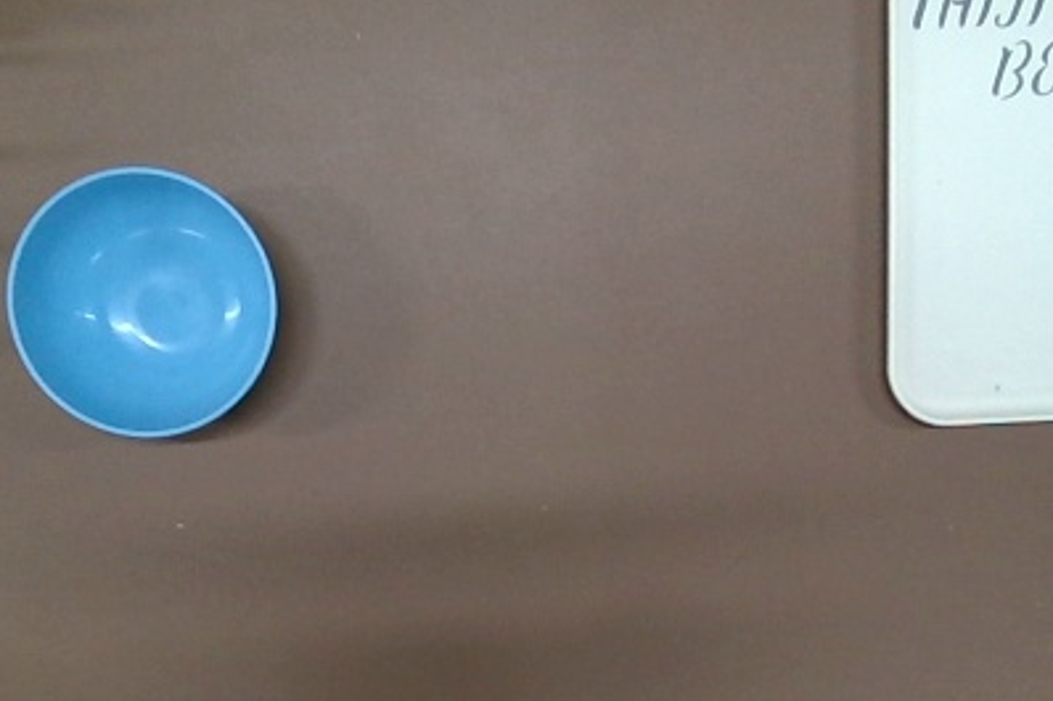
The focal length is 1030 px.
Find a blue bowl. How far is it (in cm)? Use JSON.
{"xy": [141, 281], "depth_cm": 54.7}
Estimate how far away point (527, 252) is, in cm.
56.2
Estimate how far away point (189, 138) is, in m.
0.549
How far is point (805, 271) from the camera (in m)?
0.567
